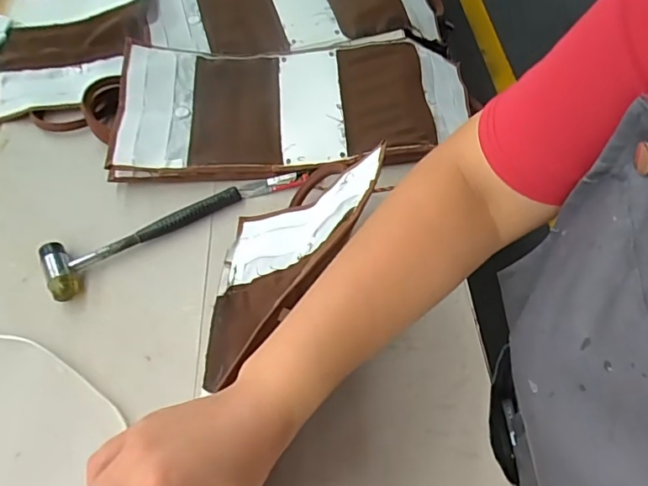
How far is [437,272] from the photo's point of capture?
32.0 cm

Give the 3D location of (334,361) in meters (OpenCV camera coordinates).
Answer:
(0.006, 0.070, 0.290)

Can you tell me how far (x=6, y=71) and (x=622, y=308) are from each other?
0.879 meters

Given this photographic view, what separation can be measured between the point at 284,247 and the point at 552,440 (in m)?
0.373

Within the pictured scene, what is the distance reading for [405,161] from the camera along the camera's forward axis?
652mm

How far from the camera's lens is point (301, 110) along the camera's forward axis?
0.712 m

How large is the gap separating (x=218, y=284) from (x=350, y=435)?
0.228m

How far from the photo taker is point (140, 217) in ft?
2.201

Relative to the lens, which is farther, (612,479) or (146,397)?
(146,397)

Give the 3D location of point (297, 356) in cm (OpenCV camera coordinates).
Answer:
(-1.5, 6.5, 28.4)

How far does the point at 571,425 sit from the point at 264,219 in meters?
0.451

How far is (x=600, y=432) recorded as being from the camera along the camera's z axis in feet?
0.673

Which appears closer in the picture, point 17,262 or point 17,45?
point 17,262

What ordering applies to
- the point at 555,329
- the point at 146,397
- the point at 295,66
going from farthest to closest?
the point at 295,66, the point at 146,397, the point at 555,329

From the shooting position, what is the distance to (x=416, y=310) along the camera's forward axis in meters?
0.318

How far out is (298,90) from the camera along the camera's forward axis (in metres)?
0.737

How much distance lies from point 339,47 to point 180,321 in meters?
0.488

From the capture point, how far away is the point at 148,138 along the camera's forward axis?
680mm

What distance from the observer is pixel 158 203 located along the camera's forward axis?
2.200 ft

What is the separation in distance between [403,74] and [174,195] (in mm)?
370

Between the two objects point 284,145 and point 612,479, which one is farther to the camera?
point 284,145

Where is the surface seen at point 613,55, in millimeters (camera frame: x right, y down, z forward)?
(134, -87, 222)

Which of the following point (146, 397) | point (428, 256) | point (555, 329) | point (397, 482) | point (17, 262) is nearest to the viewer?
point (555, 329)
